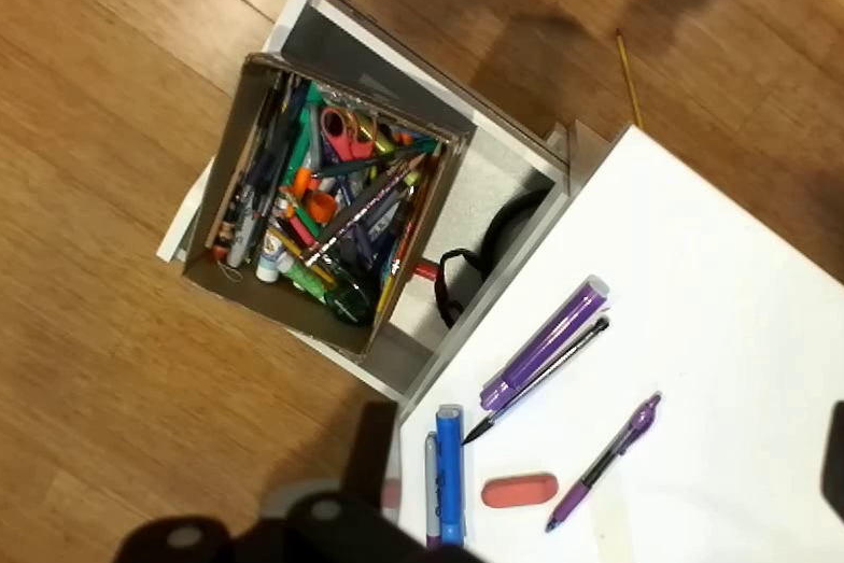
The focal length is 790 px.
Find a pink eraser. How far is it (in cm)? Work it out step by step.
Pixel: (519, 490)
Edges: (480, 496), (558, 486)
Size in the image = sqrt((558 - 480)^2 + (496 - 486)^2) = 79 px
Real size ≈ 6.0 cm
Depth = focal length * real size / size in the image = 790 * 6.0 / 79 = 60.0 cm
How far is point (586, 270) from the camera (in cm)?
53.5
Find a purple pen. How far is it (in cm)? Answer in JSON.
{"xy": [604, 463], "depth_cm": 58.5}
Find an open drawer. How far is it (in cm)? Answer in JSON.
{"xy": [490, 192], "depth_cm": 92.6}
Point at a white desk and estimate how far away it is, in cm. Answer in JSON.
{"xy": [795, 357], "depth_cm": 54.1}
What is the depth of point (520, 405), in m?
0.578
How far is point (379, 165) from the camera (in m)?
0.770
